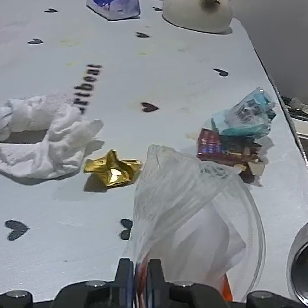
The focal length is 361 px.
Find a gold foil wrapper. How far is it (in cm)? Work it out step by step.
Pixel: (111, 168)
Opposite edges: (104, 187), (117, 155)
Span in the image = sqrt((117 - 104)**2 + (187 - 155)**2) = 35 px
Real span ~ 4.1 cm
Distance = focal length * real span / span in the image = 361 * 4.1 / 35 = 42.3 cm
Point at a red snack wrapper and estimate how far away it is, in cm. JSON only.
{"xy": [226, 150], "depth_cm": 46.1}
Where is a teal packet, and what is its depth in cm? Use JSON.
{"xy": [246, 117], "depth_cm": 46.1}
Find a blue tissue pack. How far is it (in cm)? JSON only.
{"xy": [113, 1], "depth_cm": 75.2}
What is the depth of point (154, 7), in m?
0.91
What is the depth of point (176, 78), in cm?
62.3
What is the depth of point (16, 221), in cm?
35.1
